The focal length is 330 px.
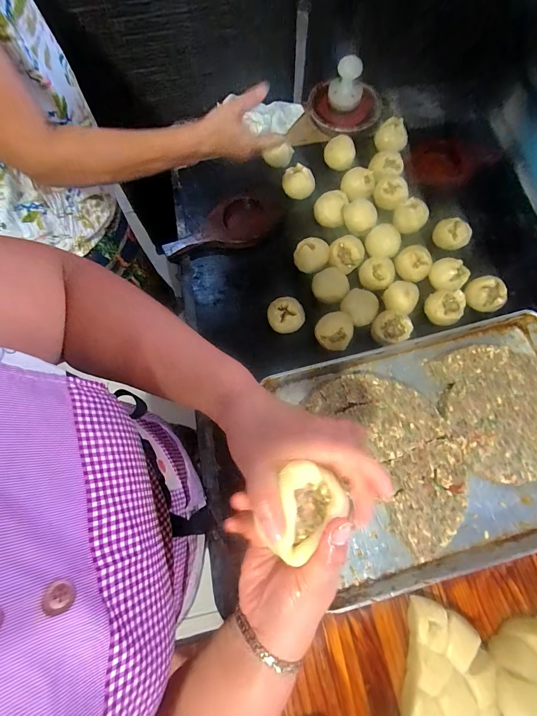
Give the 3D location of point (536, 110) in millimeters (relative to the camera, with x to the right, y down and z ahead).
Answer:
(661, -612, 819)

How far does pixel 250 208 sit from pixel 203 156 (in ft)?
0.865

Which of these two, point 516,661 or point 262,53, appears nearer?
point 516,661

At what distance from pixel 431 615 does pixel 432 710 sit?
0.362ft

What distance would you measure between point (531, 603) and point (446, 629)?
180mm

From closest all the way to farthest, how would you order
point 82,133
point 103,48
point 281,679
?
point 281,679, point 82,133, point 103,48

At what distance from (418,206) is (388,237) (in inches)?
4.19

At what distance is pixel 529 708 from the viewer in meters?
0.453

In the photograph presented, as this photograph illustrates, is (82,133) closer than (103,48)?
Yes

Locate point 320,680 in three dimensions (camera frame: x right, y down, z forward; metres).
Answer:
(0.080, 0.498, 0.512)

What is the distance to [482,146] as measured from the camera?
35.11 inches

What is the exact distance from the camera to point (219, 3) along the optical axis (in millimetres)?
749

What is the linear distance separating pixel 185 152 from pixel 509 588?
0.881m

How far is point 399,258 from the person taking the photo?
2.417 feet

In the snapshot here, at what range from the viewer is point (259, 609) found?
0.869ft

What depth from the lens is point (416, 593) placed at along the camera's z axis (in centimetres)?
54.0

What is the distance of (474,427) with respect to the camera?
1.990ft

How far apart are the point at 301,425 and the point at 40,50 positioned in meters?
0.630

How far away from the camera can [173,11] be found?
2.433 feet

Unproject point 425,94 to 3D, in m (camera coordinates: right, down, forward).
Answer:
(0.432, -0.723, 0.911)

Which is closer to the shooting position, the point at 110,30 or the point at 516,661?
the point at 516,661

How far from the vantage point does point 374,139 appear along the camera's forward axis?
84.2 centimetres

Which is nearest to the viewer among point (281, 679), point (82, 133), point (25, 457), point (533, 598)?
point (25, 457)
